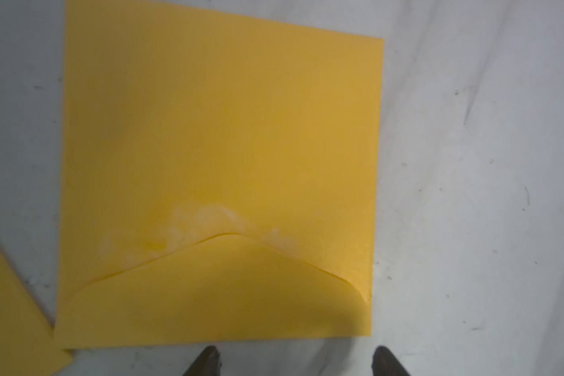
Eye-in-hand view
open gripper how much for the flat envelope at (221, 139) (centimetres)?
11.1 cm
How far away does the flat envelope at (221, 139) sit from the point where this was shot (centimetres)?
9.7 cm
